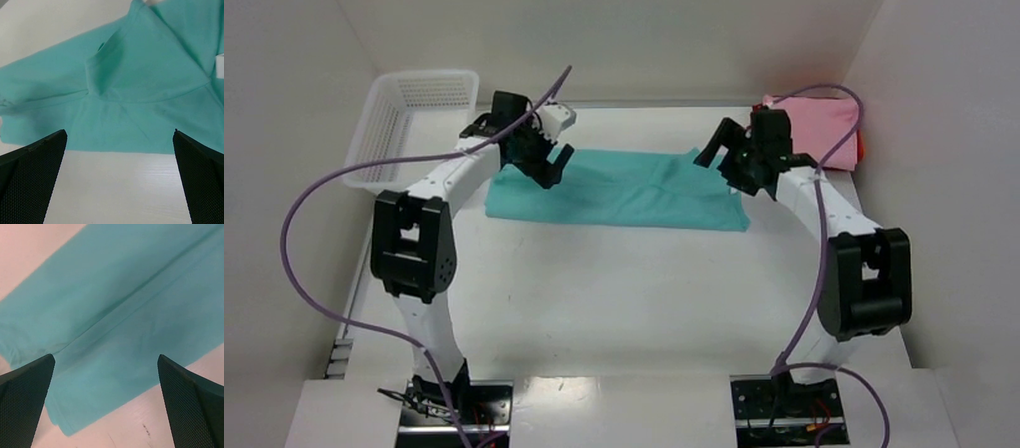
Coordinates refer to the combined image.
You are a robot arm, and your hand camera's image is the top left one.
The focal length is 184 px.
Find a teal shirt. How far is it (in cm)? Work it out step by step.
Pixel: (127, 93)
Edge pixels: (123, 17), (123, 151)
Apparent size = 151 - 17 = 134 px
True size ≈ 21.5 cm
Depth = focal length × true size / apparent size = 184 × 21.5 / 134 = 29.5 cm
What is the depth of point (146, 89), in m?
0.271
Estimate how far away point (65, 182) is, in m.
0.418
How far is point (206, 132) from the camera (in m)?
0.238
